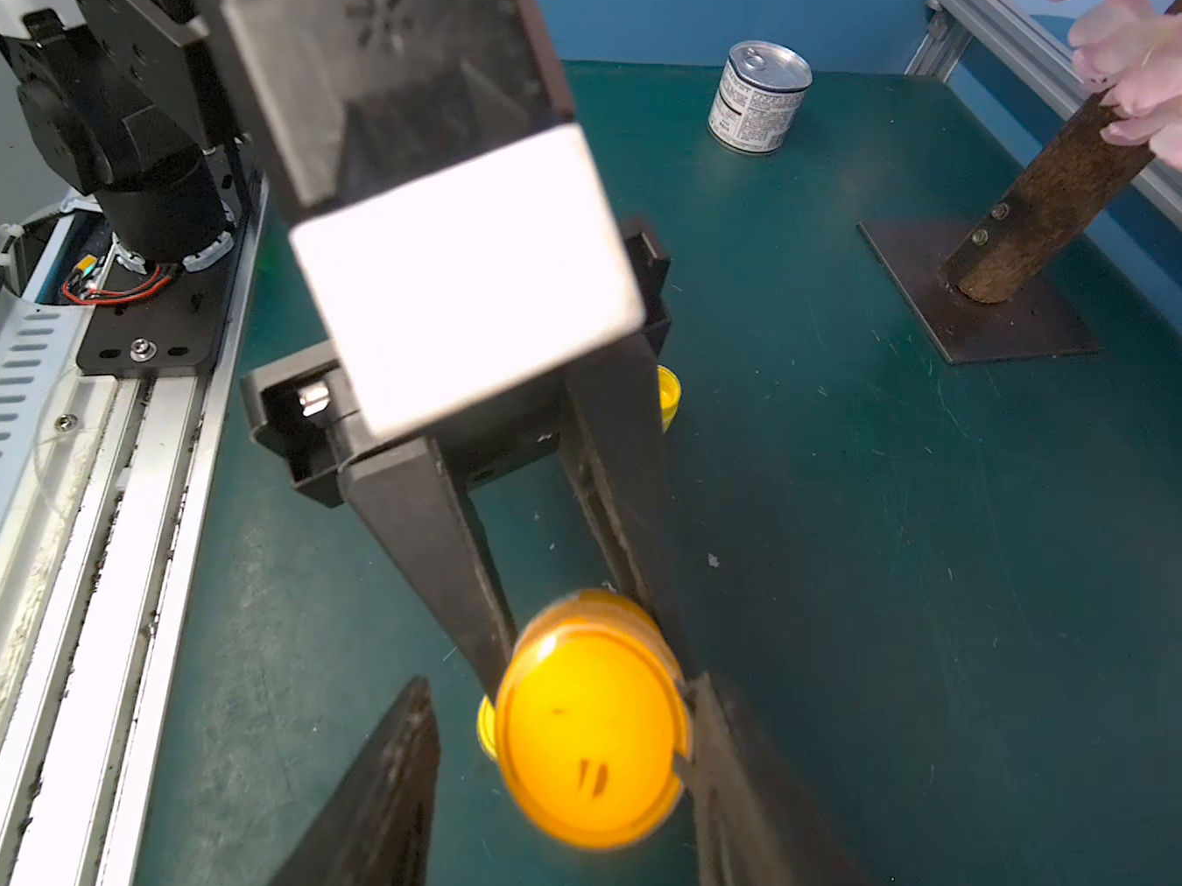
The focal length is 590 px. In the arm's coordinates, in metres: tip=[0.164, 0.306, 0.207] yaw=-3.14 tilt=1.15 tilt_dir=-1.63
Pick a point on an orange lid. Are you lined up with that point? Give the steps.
Orange lid: at (589, 753)
Where the gripper would land if lowered vertically: (550, 728)
Error right in the image ≈ 0.007 m
Error up in the image ≈ -0.003 m
Image right, in the arm's axes = (cos(yaw), sin(yaw)) = (cos(-3.14), sin(-3.14)) = (-1.000, -0.002)
Image up, in the arm's axes = (-sin(yaw), cos(yaw)) = (0.002, -1.000)
Move = error right · image right + error up · image up = 0.007 · (-1.000, -0.002) + (-0.003) · (0.002, -1.000) = (-0.007, 0.003) m
Goal = tip + move = (0.164, 0.306) + (-0.007, 0.003) = (0.157, 0.309) m
Length of the move = √((-0.007)² + 0.003²) = 0.008 m
Lined up (within 0.02 m)? 0.008 < 0.02, so yes
